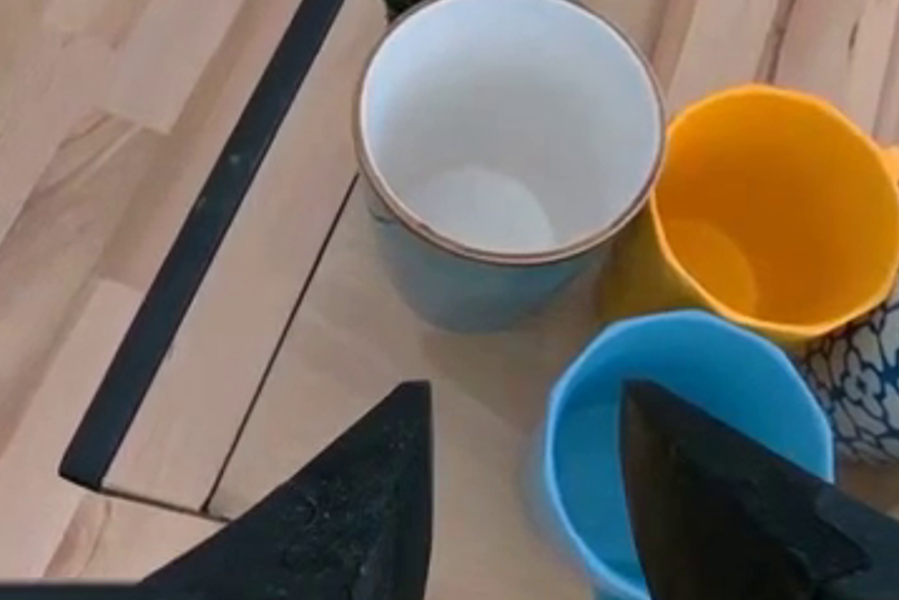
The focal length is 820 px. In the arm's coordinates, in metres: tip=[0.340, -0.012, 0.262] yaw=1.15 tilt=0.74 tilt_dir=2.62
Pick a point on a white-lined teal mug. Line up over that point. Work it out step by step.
White-lined teal mug: at (503, 154)
Where the gripper would land: (424, 536)
Offset right in the picture ≈ 0.019 m
Offset up in the picture ≈ 0.120 m
Picture right, in the arm's axes = (cos(yaw), sin(yaw)) = (cos(1.15), sin(1.15)) = (0.408, 0.913)
Picture up, in the arm's axes = (-sin(yaw), cos(yaw)) = (-0.913, 0.408)
Move = offset right * picture right + offset up * picture up = 0.019 * (0.408, 0.913) + 0.120 * (-0.913, 0.408) = (-0.102, 0.066) m
Goal = tip + move = (0.340, -0.012) + (-0.102, 0.066) = (0.238, 0.054) m
Distance to move = sqrt((-0.102)^2 + 0.066^2) = 0.121 m
Lined up before the move (within 0.02 m)? 0.121 >= 0.02, so no
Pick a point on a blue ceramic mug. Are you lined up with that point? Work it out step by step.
Blue ceramic mug: at (726, 375)
Where the gripper would land: (424, 536)
Offset right in the picture ≈ 0.093 m
Offset up in the picture ≈ 0.044 m
Picture right, in the arm's axes = (cos(yaw), sin(yaw)) = (cos(1.15), sin(1.15)) = (0.408, 0.913)
Picture up, in the arm's axes = (-sin(yaw), cos(yaw)) = (-0.913, 0.408)
Move = offset right * picture right + offset up * picture up = 0.093 * (0.408, 0.913) + 0.044 * (-0.913, 0.408) = (-0.002, 0.103) m
Goal = tip + move = (0.340, -0.012) + (-0.002, 0.103) = (0.338, 0.091) m
Distance to move = sqrt((-0.002)^2 + 0.103^2) = 0.103 m
Lined up (within 0.02 m)? 0.103 >= 0.02, so no
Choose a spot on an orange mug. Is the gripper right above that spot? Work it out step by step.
Orange mug: at (779, 202)
Where the gripper would land: (424, 536)
Offset right in the picture ≈ 0.132 m
Offset up in the picture ≈ 0.119 m
Picture right, in the arm's axes = (cos(yaw), sin(yaw)) = (cos(1.15), sin(1.15)) = (0.408, 0.913)
Picture up, in the arm's axes = (-sin(yaw), cos(yaw)) = (-0.913, 0.408)
Move = offset right * picture right + offset up * picture up = 0.132 * (0.408, 0.913) + 0.119 * (-0.913, 0.408) = (-0.055, 0.169) m
Goal = tip + move = (0.340, -0.012) + (-0.055, 0.169) = (0.285, 0.157) m
Distance to move = sqrt((-0.055)^2 + 0.169^2) = 0.178 m
Lined up (within 0.02 m)? 0.178 >= 0.02, so no
